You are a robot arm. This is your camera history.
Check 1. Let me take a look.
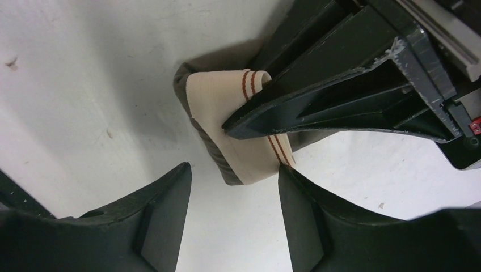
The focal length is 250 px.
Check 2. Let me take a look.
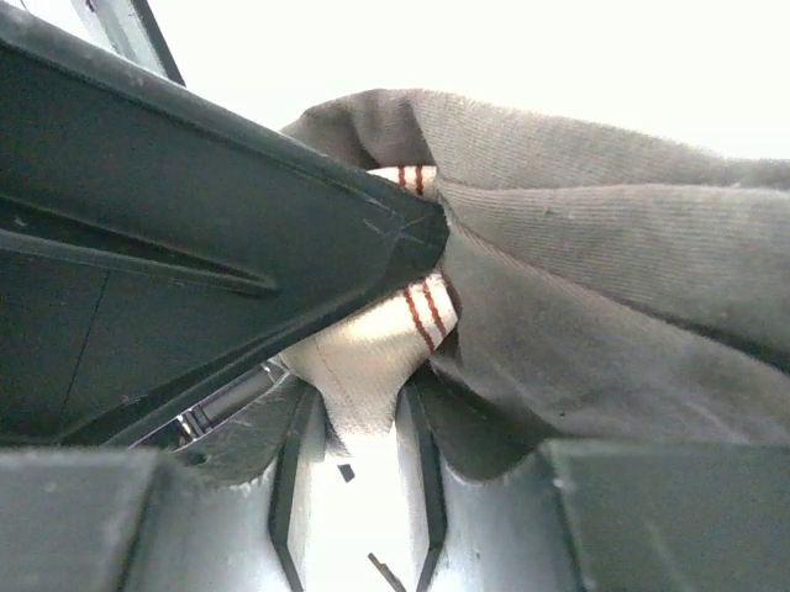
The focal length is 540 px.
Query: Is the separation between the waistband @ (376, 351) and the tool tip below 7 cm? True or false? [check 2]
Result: true
